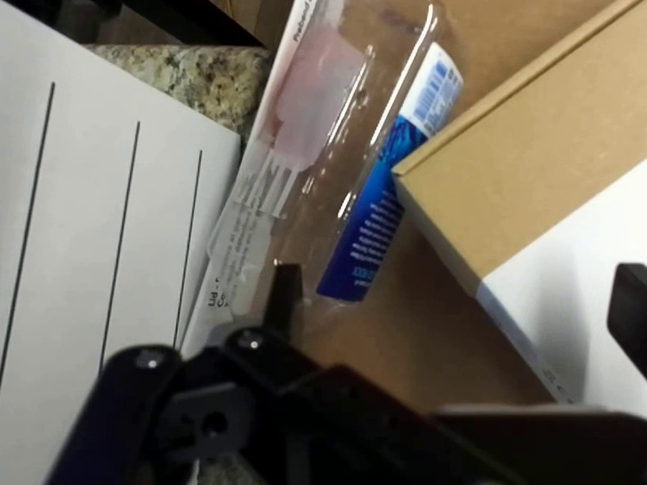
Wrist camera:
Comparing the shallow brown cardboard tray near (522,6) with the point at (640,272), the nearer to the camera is the point at (640,272).
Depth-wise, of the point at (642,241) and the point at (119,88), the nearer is the point at (642,241).
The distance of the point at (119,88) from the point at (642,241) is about twenty-one centimetres.
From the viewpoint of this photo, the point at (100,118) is twenty-three centimetres away.
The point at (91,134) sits twenty-three centimetres from the camera.
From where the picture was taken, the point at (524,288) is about nineteen centimetres away.
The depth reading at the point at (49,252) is twenty-one centimetres.
